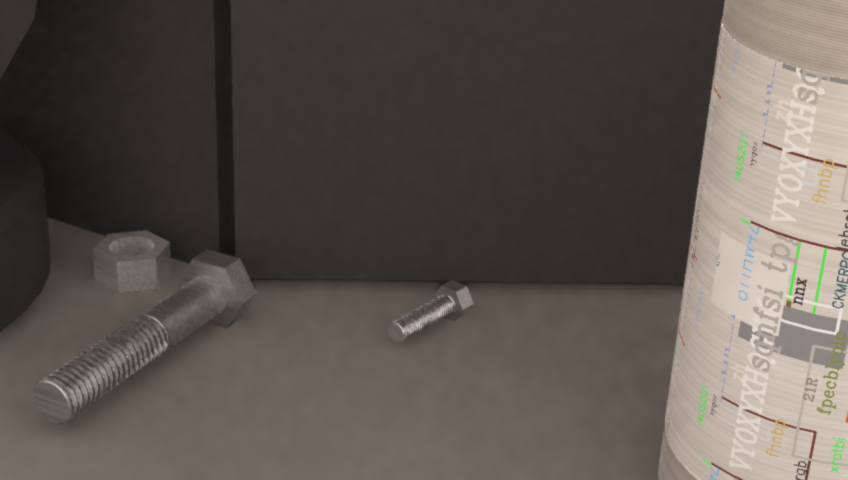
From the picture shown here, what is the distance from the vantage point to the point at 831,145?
24.7 cm

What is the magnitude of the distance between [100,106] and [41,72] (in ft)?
0.078

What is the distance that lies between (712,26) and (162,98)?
0.513 ft

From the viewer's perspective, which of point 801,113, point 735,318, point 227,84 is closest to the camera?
point 801,113

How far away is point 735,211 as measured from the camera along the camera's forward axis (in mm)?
266

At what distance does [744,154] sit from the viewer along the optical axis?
10.27 inches

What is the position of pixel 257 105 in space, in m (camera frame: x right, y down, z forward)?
(-0.046, -0.037, 0.371)

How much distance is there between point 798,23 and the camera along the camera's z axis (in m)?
0.243

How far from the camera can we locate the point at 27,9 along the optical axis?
1.124 ft

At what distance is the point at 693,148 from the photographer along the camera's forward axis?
38.4 centimetres

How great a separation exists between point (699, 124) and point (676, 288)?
54mm

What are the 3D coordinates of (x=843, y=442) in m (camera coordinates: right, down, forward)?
(0.084, 0.040, 0.270)

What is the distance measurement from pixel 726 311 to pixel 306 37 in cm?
14.6

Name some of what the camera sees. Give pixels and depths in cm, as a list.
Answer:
- bolt (433,311): 37.4 cm

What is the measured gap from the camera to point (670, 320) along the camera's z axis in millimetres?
389

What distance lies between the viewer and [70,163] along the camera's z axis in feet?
1.372

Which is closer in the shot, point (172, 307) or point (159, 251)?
point (172, 307)

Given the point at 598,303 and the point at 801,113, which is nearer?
the point at 801,113
